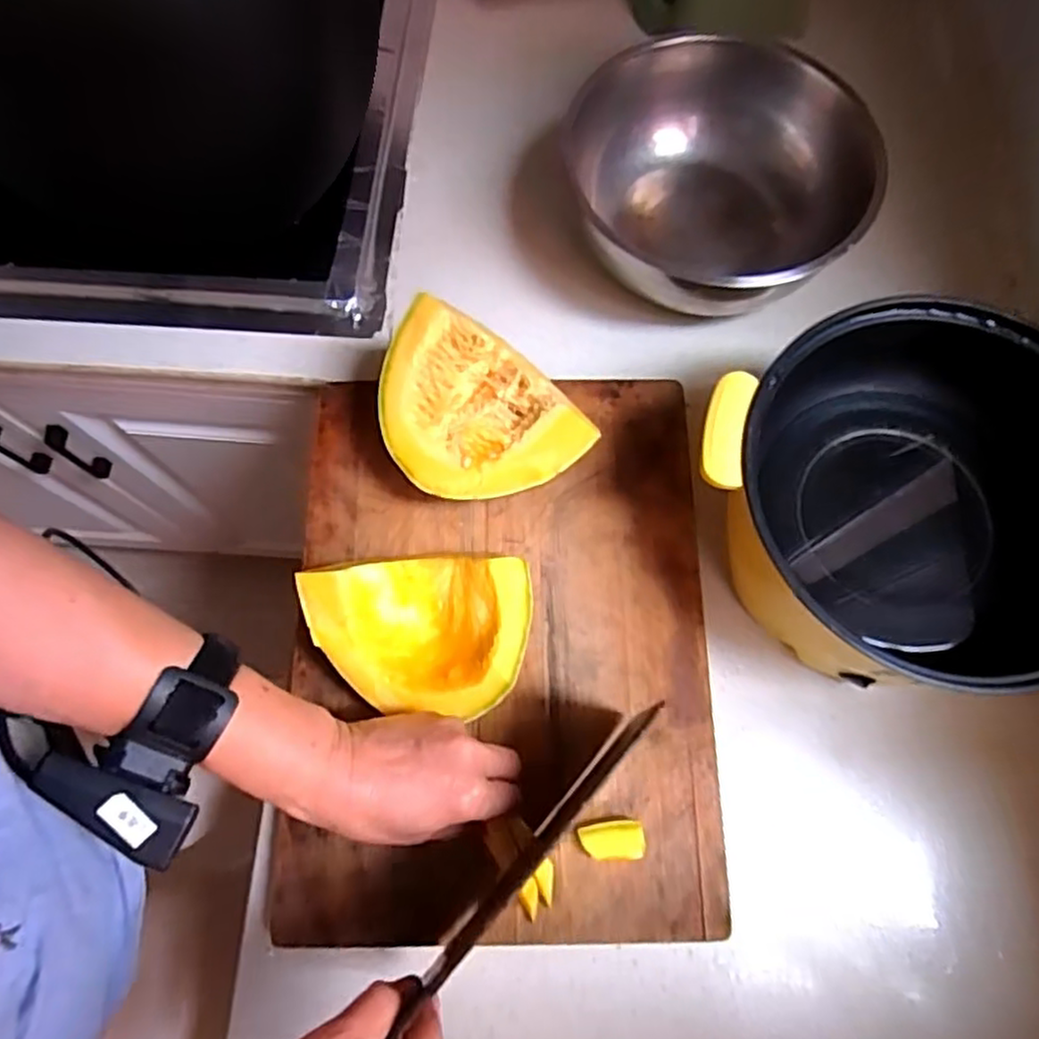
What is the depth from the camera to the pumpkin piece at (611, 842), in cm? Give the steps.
Opposite edges: (577, 839), (645, 839)
Actual span parallel to the image plane ≈ 4.2 cm
Apparent span = 645 - 577 = 68 px
Focal length ≈ 710 px
Distance from the camera = focal length * actual span / apparent span = 710 * 4.2 / 68 = 43.9 cm
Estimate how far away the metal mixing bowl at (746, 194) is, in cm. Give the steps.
Opposite edges: (566, 167), (887, 167)
Actual span parallel to the image plane ≈ 24.4 cm
Apparent span = 887 - 566 = 321 px
Distance from the camera = focal length * actual span / apparent span = 710 * 24.4 / 321 = 54.0 cm
